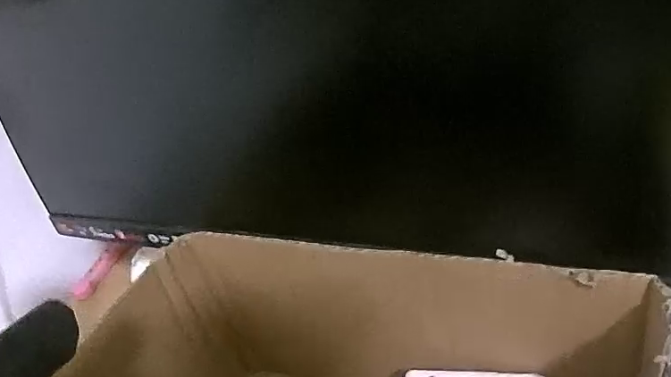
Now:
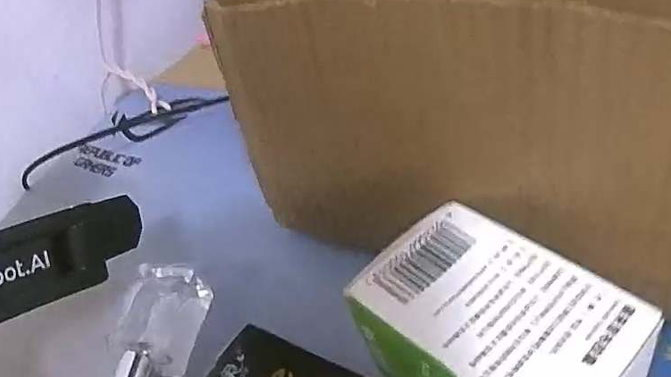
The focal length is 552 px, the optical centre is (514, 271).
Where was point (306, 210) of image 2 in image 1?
out of view
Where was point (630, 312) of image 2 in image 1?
out of view
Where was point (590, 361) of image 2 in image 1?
out of view
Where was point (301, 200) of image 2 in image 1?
out of view
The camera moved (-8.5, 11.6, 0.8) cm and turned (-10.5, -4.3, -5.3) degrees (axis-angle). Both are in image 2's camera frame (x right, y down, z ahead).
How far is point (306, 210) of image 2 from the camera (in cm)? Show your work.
Same point in image 1: out of view, so can't triangulate
Estimated depth ≈ 20.8 cm
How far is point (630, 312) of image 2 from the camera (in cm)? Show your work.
Same point in image 1: out of view, so can't triangulate
Estimated depth ≈ 13.9 cm
